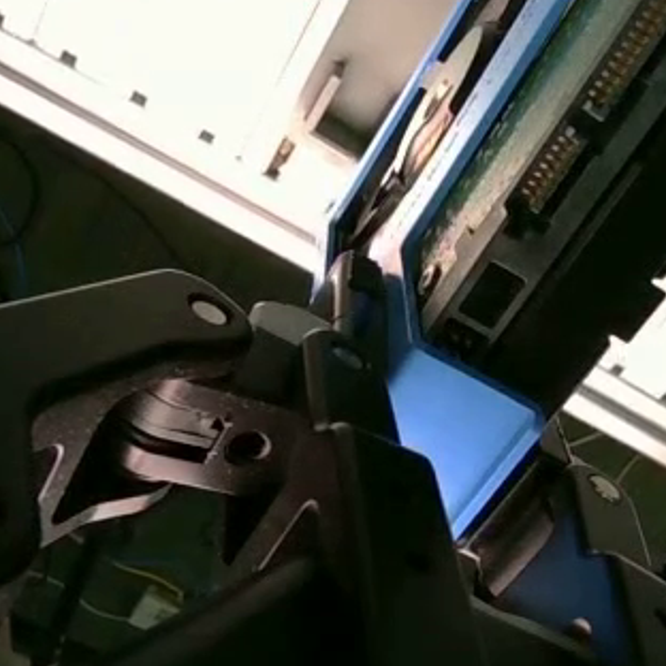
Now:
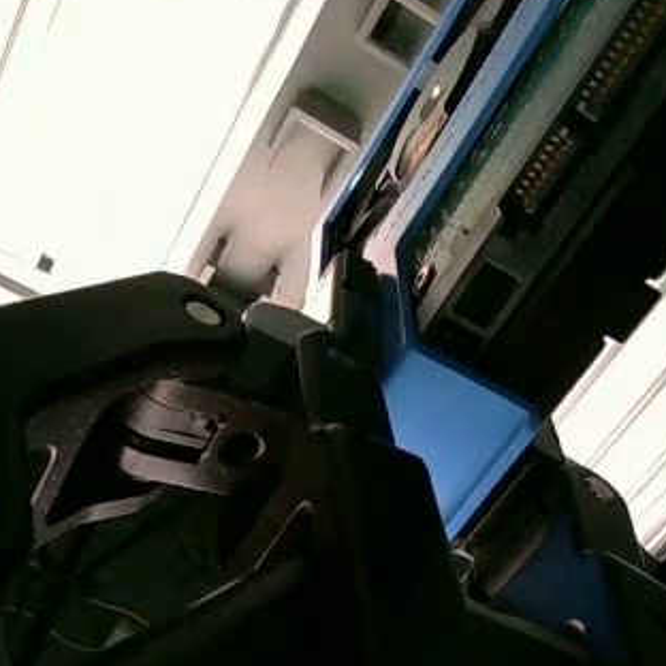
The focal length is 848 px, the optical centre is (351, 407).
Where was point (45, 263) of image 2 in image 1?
[138, 98]
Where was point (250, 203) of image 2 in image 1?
[373, 18]
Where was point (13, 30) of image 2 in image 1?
out of view
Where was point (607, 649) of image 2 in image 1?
on the gripper
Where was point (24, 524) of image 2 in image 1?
on the gripper
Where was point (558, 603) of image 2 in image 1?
on the gripper
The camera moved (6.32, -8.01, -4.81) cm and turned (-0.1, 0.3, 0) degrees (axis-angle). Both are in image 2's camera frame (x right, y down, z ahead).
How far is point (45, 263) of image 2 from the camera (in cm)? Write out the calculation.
In image 1: (138, 98)
Lens distortion: small
Corrected for the turn = (138, 98) rotated by (0.1, -0.3, 0) degrees = (133, 96)
Disparity in y = 96 - 263 = -167 px
Pixels from centre = 96 - 407 = -311 px
Depth = (focal length * move down - pixels from centre * move ahead) / disparity = (848 * (-8.01) - (-311) * (-4.81)) / (-167) = (-6792.48 - 1495.91) / (-167) = -8288.39 / (-167) = 49.6 cm
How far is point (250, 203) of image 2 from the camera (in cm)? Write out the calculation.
In image 1: (373, 18)
Lens distortion: small
Corrected for the turn = (373, 18) rotated by (0.1, -0.3, 0) degrees = (369, 16)
Disparity in y = 16 - 203 = -187 px
Pixels from centre = 16 - 407 = -391 px
Depth = (focal length * move down - pixels from centre * move ahead) / disparity = (848 * (-8.01) - (-391) * (-4.81)) / (-187) = (-6792.48 - 1880.71) / (-187) = -8673.19 / (-187) = 46.4 cm
